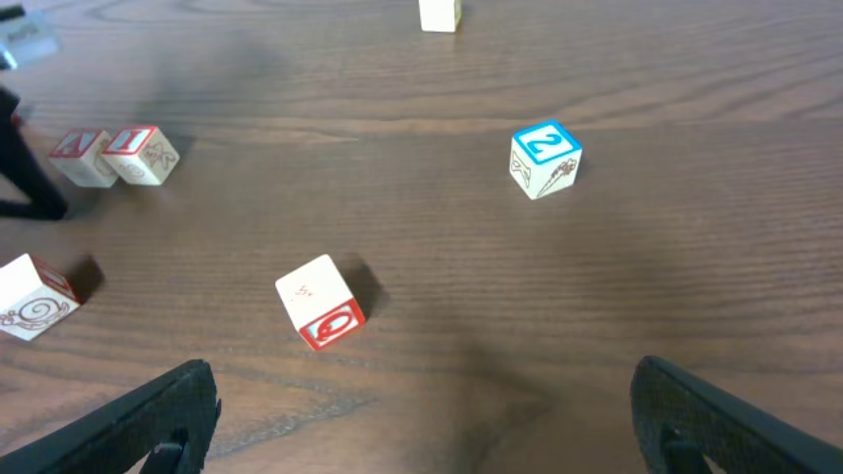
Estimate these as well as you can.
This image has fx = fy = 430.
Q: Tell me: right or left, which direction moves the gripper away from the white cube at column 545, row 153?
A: Left.
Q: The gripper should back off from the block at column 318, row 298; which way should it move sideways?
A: Right.
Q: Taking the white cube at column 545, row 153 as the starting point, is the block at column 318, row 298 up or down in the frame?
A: Down.
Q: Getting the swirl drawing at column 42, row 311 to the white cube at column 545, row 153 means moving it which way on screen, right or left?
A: Right.
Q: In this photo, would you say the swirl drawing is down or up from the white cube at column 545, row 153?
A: Down.
